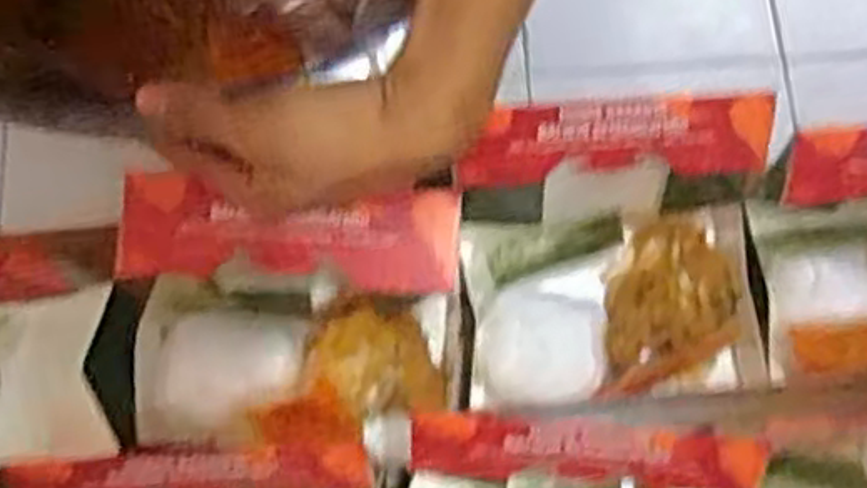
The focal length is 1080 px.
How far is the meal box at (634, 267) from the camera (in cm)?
62.8
